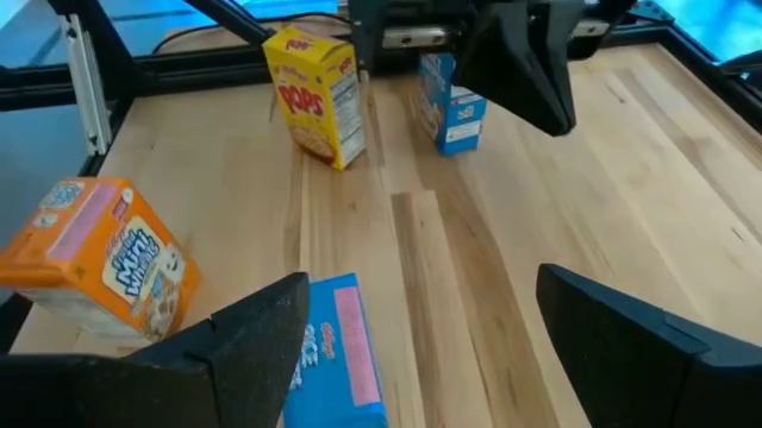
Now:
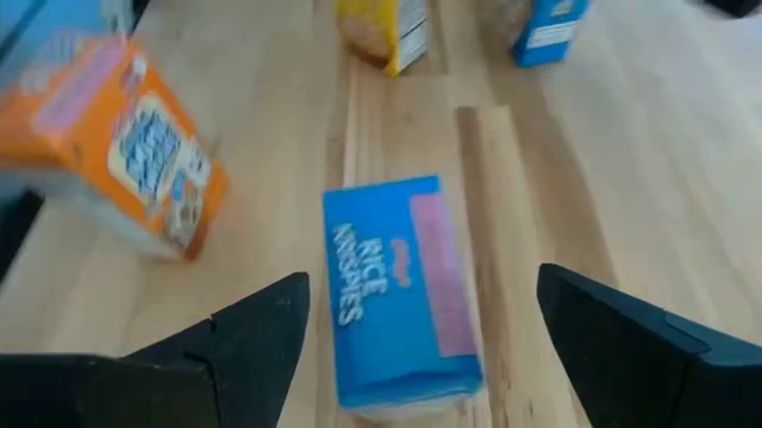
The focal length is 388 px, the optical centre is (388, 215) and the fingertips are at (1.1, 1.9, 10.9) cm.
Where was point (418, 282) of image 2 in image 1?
[340, 355]
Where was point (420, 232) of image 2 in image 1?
[341, 317]
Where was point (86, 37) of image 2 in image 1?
[85, 179]
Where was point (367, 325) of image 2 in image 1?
[304, 389]
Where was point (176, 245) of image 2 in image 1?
[156, 336]
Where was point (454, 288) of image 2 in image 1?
[364, 358]
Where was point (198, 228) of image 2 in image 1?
[174, 318]
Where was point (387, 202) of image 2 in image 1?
[319, 296]
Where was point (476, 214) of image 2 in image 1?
[412, 282]
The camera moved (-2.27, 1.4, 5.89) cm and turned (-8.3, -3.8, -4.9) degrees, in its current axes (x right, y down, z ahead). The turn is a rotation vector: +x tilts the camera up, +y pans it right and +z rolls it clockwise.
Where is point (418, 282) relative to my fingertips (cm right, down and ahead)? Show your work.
In image 1: (340, 355)
Lens distortion: small
With the camera's turn undone = (340, 355) rotated by (8.3, 3.8, 4.9) degrees = (358, 290)
Parallax in x = 358 − 418 = -60 px
Pixels from centre = 358 − 388 = -30 px
Depth = (focal length × move right − pixels from centre × move ahead) / parallax = (388 × (-2.27) − (-30) × 5.89) / (-60) = (-880.76 − (-176.7)) / (-60) = -704.06 / (-60) = 11.7 cm
Right of the camera = (x − centre x) × depth / focal length = (418 − 388) × 11.7 / 388 = 0.9 cm
Down from the camera = (y − centre y) × depth / focal length = (282 − 215) × 11.7 / 388 = 2.0 cm
From the fingertips = (right, down, depth) − fingertips = (0.9, 2.0, 11.7) − (1.1, 1.9, 10.9) = (-0.2, 0.1, 0.8) cm
Would closing now pinch that exact spot? maybe
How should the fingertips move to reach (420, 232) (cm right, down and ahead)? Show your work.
In image 1: (341, 317)
Lens distortion: small
With the camera's turn undone = (341, 317) rotated by (8.3, 3.8, 4.9) degrees = (362, 255)
Parallax in x = 362 − 420 = -58 px
Pixels from centre = 362 − 388 = -26 px
Depth = (focal length × move right − pixels from centre × move ahead) / parallax = (388 × (-2.27) − (-26) × 5.89) / (-58) = (-880.76 − (-153.14)) / (-58) = -727.62 / (-58) = 12.5 cm
Right of the camera = (x − centre x) × depth / focal length = (420 − 388) × 12.5 / 388 = 1.0 cm
Down from the camera = (y − centre y) × depth / focal length = (232 − 215) × 12.5 / 388 = 0.5 cm
From the fingertips = (right, down, depth) − fingertips = (1.0, 0.5, 12.5) − (1.1, 1.9, 10.9) = (-0.1, -1.4, 1.6) cm
Would closing now pinch that exact spot? no
